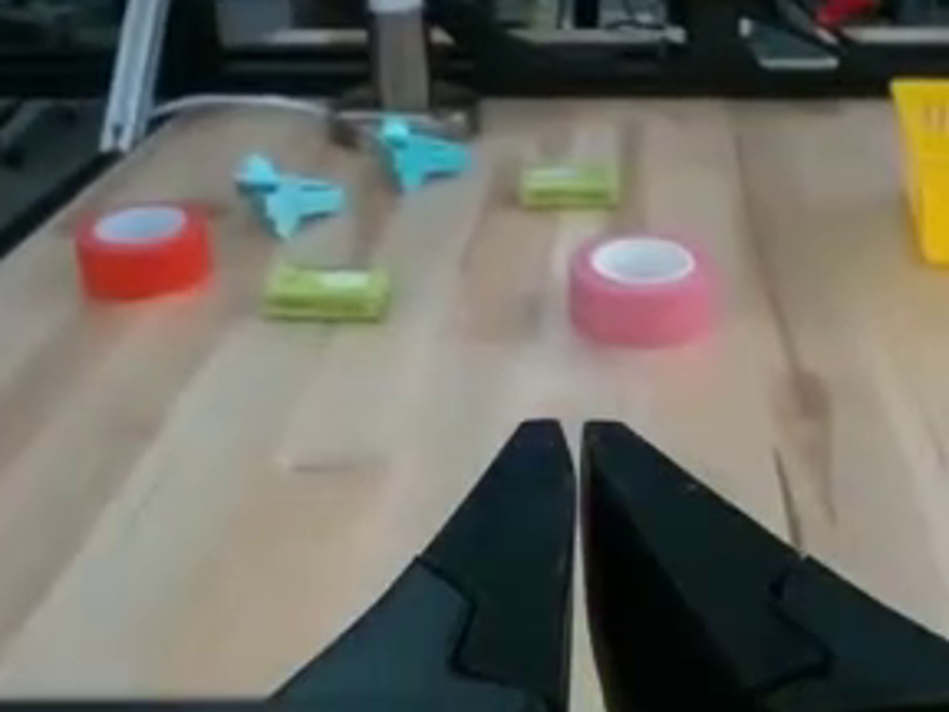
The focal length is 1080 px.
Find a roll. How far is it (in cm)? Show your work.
Position in the image: (640, 275)
Edges: (571, 291), (713, 291)
Span in pixels = 713 - 571 = 142 px
Actual span: about 5.8 cm
Distance from the camera = focal length * actual span / span in pixels = 1080 * 5.8 / 142 = 44.1 cm
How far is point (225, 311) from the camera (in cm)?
47.4
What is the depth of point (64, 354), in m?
0.45
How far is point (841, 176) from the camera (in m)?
0.59
